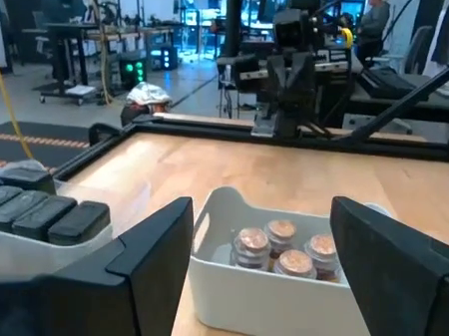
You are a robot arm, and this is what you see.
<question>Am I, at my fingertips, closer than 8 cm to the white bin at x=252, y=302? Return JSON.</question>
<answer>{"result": false}</answer>
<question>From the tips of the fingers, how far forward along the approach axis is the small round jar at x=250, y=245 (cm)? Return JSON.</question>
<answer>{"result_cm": 17.4}</answer>
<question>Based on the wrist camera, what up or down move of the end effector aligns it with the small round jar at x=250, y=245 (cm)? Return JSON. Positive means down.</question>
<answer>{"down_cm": 13.3}</answer>
